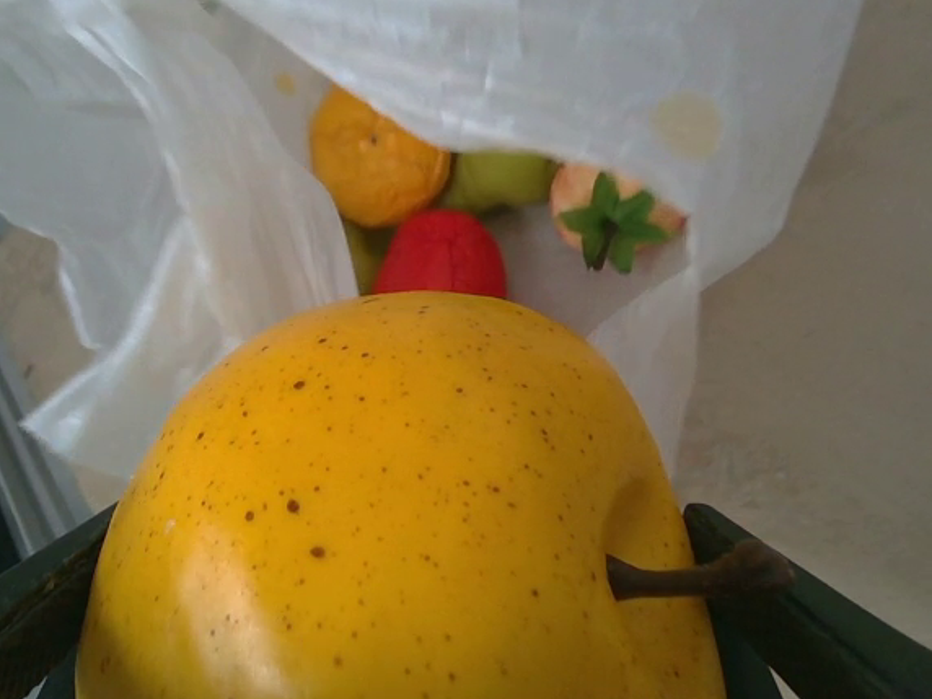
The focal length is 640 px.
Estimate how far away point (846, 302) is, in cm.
23.9
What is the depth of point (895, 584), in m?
0.197
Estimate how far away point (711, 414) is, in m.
0.244
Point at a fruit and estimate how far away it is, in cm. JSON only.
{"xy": [395, 518], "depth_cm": 6.1}
